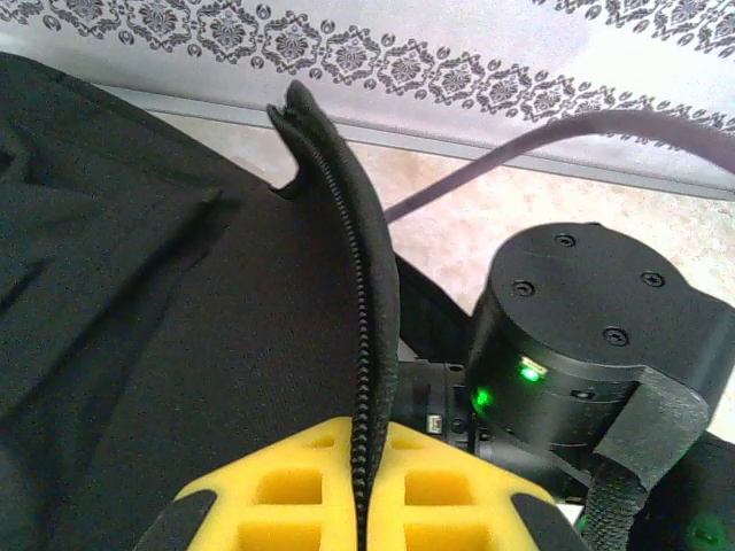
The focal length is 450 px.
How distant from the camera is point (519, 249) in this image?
0.459ft

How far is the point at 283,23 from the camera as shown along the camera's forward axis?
41.4 centimetres

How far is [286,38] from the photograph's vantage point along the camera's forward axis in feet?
1.403

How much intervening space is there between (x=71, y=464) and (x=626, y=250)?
26.8 centimetres

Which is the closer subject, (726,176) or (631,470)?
(631,470)

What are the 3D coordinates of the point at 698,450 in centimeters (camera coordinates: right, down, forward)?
(12.2, 6.2, 16.1)

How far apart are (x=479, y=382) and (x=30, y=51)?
1.657 ft

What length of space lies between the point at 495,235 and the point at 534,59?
0.189 metres

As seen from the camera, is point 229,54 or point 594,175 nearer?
point 229,54

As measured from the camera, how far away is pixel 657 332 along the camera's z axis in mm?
118

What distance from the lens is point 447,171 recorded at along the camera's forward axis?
527 millimetres

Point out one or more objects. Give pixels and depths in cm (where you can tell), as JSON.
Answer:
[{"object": "black toothed zip", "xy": [365, 344], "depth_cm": 9.2}, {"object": "student bag", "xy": [172, 367]}]

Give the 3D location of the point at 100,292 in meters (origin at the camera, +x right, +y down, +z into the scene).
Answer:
(-0.149, 0.007, 0.257)

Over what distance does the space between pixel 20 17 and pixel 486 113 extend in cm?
47.1

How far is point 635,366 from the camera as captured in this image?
0.112 meters

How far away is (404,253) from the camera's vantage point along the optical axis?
0.465 m

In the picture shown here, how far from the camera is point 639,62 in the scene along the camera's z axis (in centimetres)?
48.1

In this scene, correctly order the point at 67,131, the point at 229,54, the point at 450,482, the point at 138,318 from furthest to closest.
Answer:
1. the point at 229,54
2. the point at 67,131
3. the point at 138,318
4. the point at 450,482
